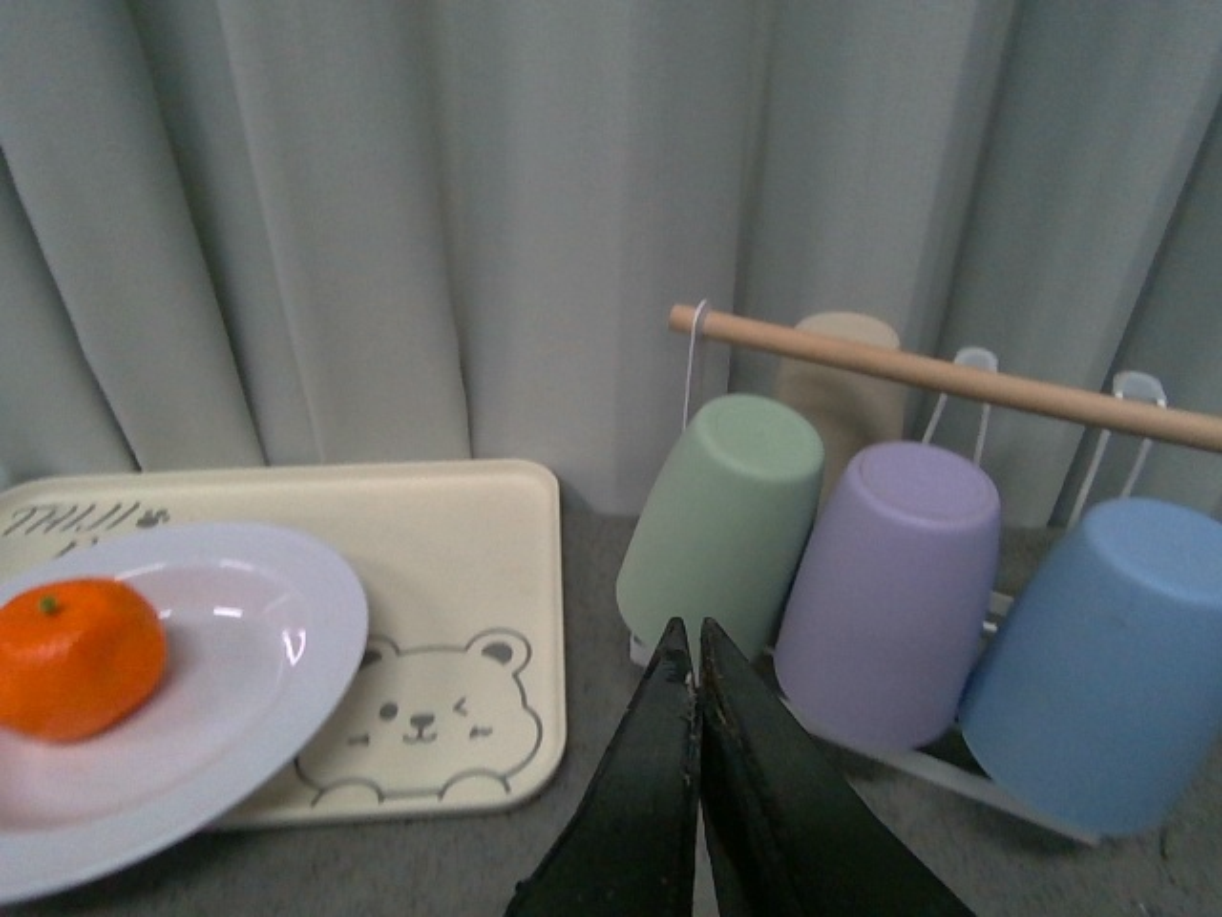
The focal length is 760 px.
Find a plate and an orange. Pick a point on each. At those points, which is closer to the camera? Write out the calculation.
Plate: at (260, 606), depth ≈ 41.8 cm
Orange: at (83, 640), depth ≈ 33.2 cm
Compare the depths: 33.2 < 41.8
Closer: orange
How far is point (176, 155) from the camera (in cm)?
41.9
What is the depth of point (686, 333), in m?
0.364
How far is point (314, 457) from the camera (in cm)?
53.1
